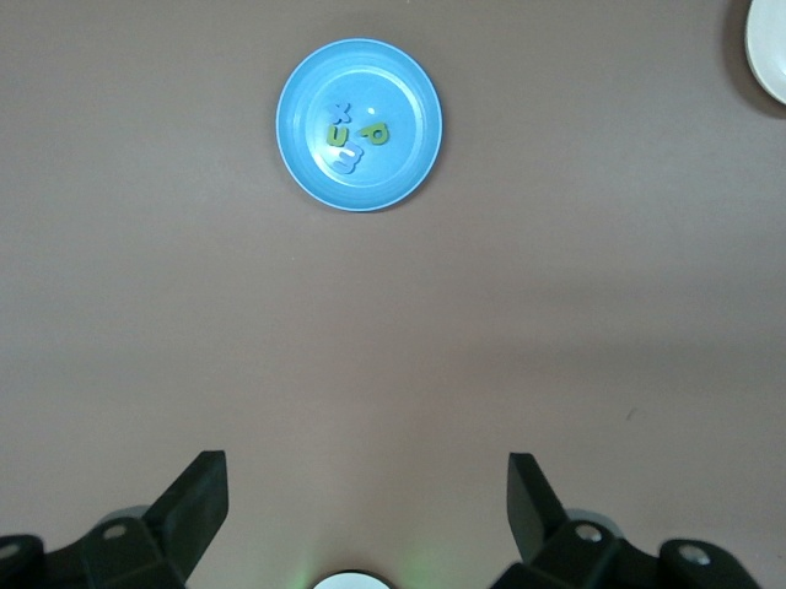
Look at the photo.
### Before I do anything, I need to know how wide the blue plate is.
7.8 in

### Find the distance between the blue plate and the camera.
23.0 in

